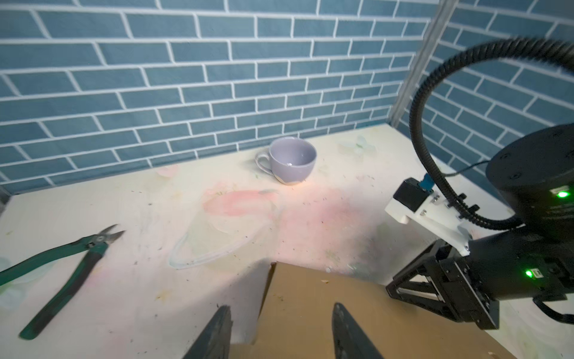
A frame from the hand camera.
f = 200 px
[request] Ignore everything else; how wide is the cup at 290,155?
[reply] 12.2 cm.
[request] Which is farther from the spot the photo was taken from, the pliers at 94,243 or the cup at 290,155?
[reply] The cup.
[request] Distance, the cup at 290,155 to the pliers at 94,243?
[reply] 44.5 cm.
